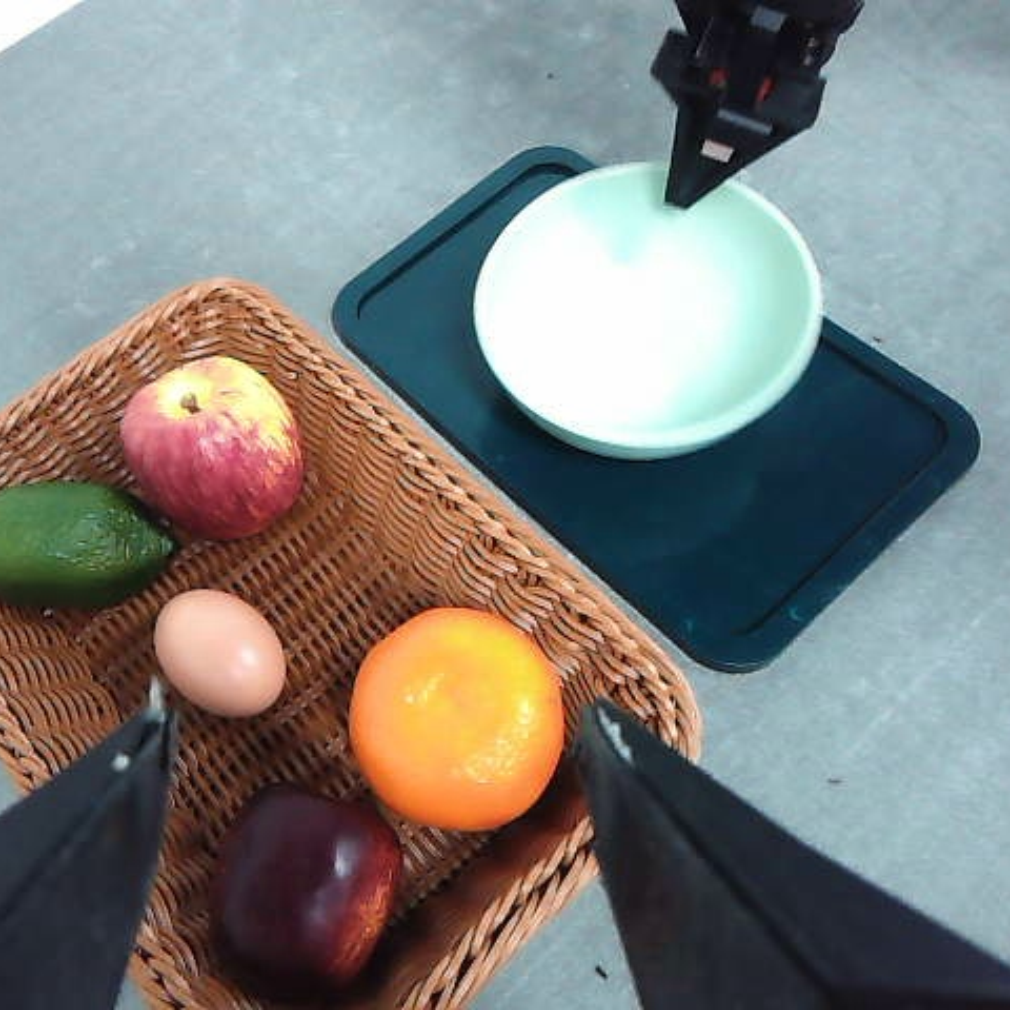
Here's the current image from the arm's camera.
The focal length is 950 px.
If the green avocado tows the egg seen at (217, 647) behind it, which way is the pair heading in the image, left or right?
left

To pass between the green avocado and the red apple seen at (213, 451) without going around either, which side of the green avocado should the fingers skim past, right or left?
right

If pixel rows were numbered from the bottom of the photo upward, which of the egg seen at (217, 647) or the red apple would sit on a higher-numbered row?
the red apple

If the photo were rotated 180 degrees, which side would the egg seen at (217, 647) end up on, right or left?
right

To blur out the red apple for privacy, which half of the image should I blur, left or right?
left

